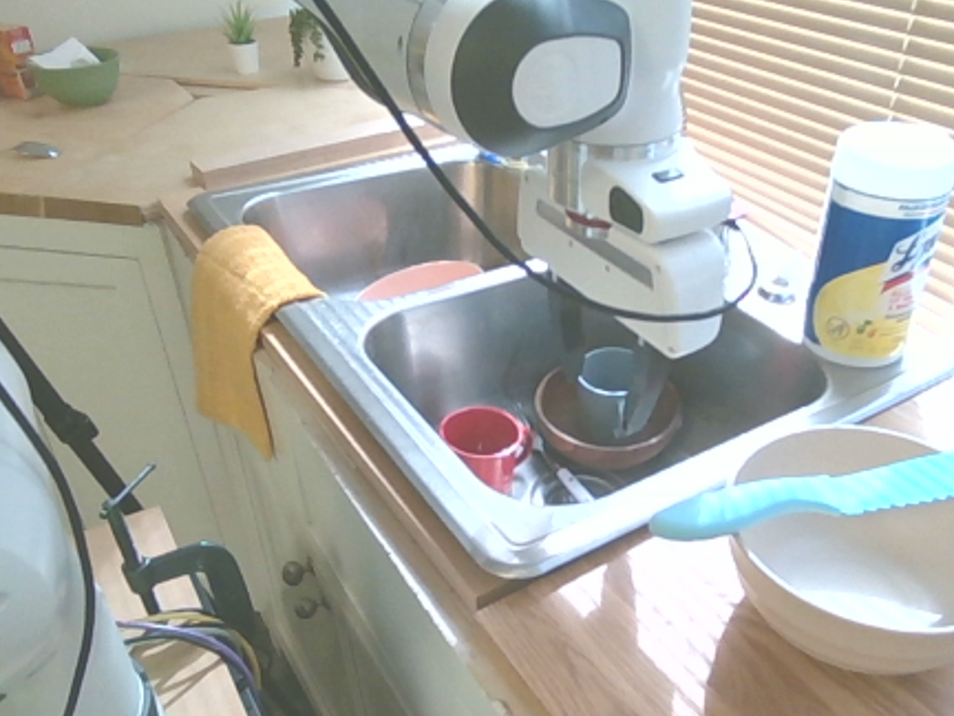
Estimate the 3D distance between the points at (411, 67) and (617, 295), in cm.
20.0
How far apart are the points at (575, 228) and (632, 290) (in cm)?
7.5
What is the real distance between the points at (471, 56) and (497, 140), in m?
0.04
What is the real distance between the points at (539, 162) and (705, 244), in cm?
16.3
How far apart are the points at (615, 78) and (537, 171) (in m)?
0.16
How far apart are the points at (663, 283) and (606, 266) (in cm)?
7.1
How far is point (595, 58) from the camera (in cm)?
45.3
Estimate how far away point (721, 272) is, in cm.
53.7
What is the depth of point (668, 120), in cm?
52.5
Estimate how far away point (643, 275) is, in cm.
55.6
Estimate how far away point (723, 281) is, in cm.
54.1
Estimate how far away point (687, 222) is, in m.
0.51
